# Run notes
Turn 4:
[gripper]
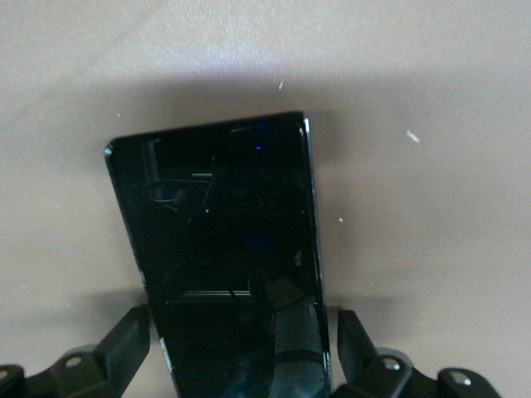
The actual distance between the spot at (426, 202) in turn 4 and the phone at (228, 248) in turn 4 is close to 8.1cm.
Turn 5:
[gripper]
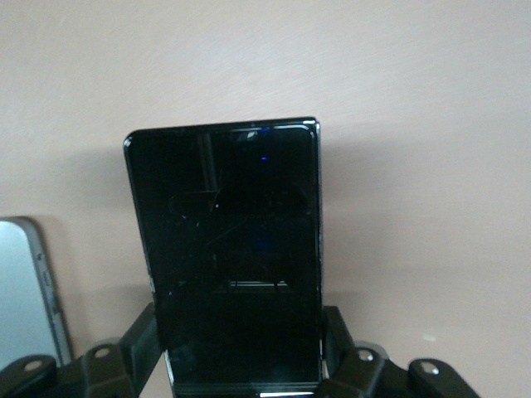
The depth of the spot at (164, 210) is 12.4cm.
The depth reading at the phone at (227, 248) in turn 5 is 12.8cm.
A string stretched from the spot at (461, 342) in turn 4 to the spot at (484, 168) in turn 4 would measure 8.7cm.
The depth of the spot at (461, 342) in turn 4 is 15.4cm.
